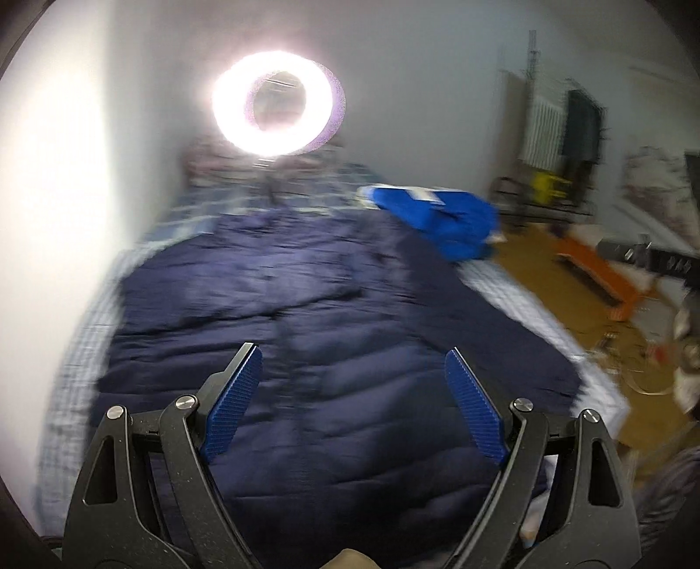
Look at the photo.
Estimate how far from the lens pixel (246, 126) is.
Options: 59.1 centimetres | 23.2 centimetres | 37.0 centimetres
59.1 centimetres
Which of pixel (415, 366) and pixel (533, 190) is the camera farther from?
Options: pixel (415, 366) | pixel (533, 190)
pixel (533, 190)
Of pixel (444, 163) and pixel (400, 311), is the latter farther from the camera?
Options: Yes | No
No
